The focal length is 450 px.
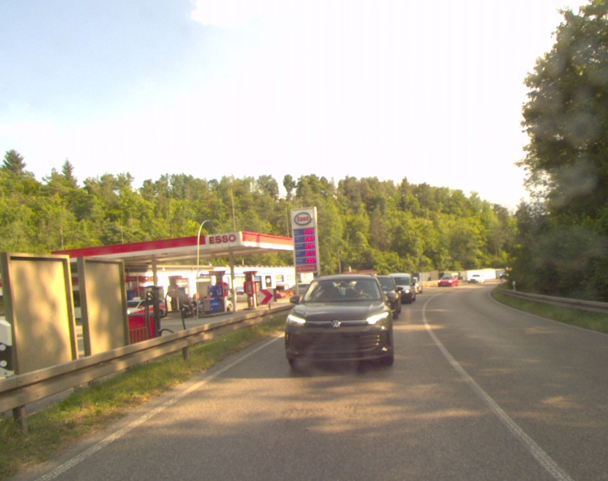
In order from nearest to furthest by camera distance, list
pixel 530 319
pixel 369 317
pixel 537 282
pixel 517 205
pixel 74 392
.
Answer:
1. pixel 74 392
2. pixel 369 317
3. pixel 530 319
4. pixel 537 282
5. pixel 517 205

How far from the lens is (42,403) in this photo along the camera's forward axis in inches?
196

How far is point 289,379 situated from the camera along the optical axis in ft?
24.5

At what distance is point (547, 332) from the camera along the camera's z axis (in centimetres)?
1186

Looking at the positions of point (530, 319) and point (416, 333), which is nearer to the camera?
point (416, 333)

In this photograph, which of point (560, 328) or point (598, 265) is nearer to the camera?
point (560, 328)

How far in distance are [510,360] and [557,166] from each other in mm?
24993

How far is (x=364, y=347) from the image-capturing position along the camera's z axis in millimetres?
7002

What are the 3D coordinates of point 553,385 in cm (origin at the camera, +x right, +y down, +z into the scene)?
(368, 210, 598)

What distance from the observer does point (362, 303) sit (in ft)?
29.8

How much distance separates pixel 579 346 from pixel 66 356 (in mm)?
10137

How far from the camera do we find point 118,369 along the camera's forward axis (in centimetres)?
652

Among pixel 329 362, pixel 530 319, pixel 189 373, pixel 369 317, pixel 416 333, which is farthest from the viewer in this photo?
pixel 530 319

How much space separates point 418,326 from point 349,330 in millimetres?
8095

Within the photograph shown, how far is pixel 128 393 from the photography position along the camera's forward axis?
6.99 meters

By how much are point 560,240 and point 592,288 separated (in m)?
5.22

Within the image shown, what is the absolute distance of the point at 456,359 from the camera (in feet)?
27.2

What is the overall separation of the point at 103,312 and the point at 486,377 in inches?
261

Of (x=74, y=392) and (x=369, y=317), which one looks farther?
(x=369, y=317)

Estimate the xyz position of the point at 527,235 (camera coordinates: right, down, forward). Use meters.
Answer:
(16.05, -0.37, 30.32)

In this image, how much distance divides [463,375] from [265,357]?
450 cm

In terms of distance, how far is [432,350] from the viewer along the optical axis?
9549 mm

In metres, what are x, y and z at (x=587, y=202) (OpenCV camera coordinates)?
(16.66, -2.23, 24.62)
